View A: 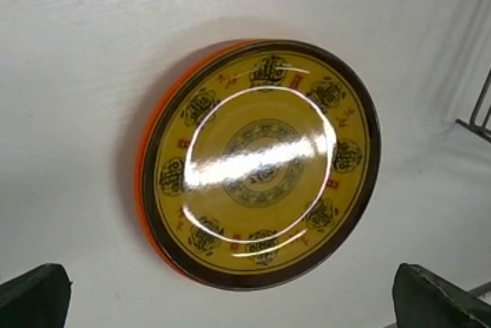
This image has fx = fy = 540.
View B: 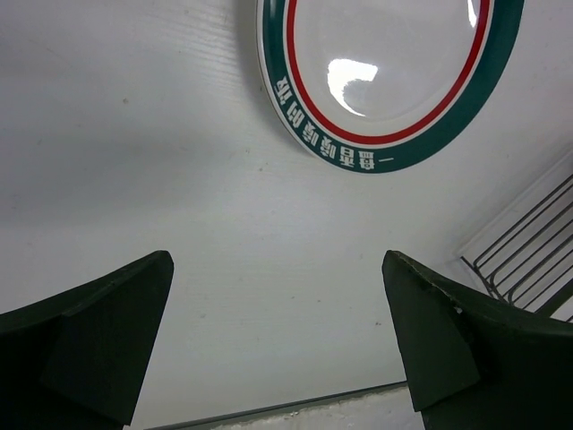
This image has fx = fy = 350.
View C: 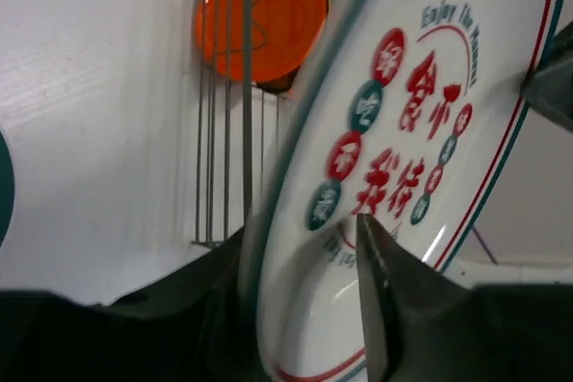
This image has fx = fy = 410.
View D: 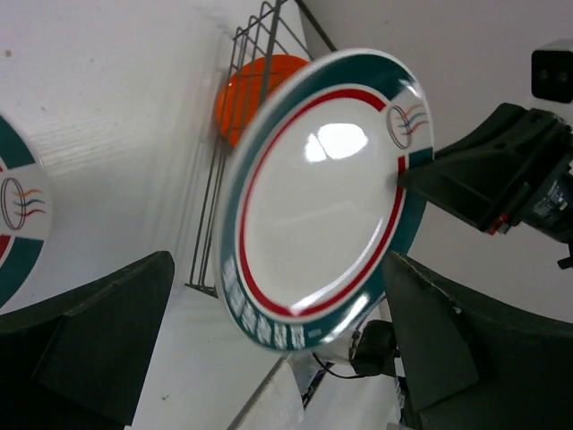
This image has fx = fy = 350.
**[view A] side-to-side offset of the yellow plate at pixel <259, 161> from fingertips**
Right: 1.2 centimetres.

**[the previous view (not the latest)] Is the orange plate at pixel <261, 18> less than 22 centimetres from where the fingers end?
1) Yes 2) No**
2)

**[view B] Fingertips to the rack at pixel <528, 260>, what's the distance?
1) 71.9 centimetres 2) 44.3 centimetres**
2)

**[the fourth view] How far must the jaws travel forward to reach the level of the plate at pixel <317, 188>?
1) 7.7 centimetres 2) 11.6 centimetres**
1)

